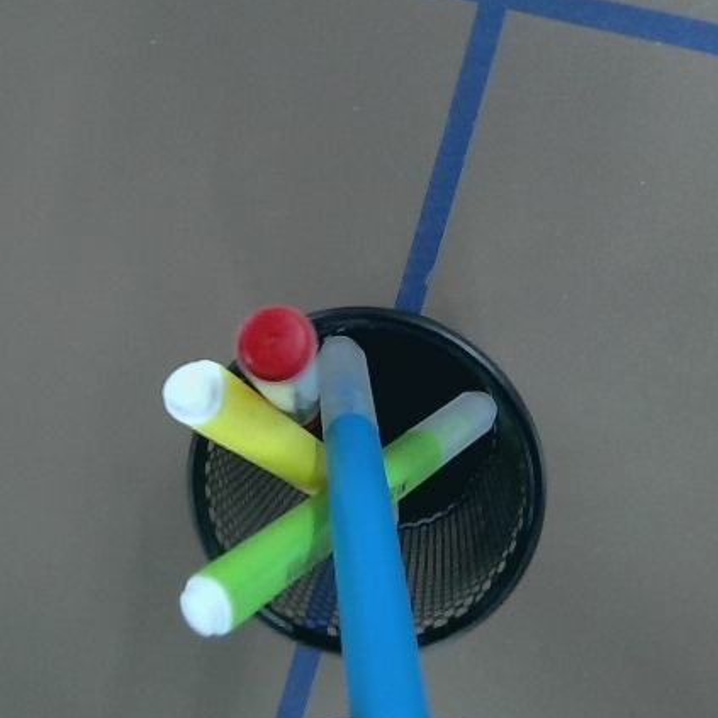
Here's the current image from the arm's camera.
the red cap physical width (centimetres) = 1.6
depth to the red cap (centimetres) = 15.4
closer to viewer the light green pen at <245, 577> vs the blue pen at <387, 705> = blue pen
